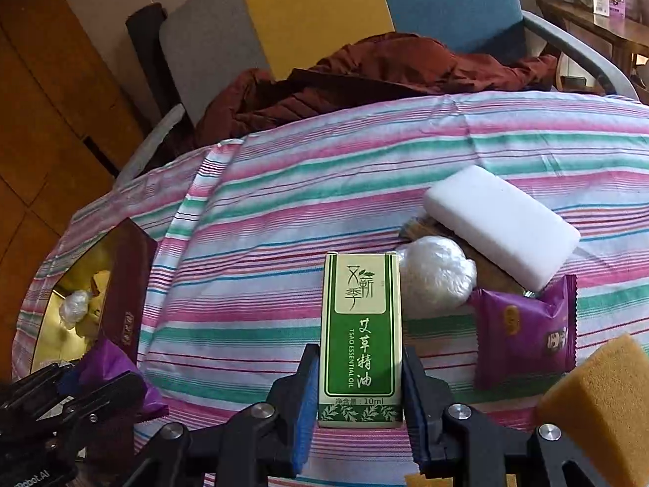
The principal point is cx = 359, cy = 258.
1. Locate the white sponge in 3D relative to the camera. Output x, y, z in centimeters, where the axes are x right, y down, z forward.
[8.5, -2.9, 16.6]
2. Give the 3D coordinates of the white plastic ball relative to the camera origin, in centimeters, with the axis convention x right, y down, z forward.
[4.2, 0.2, 16.3]
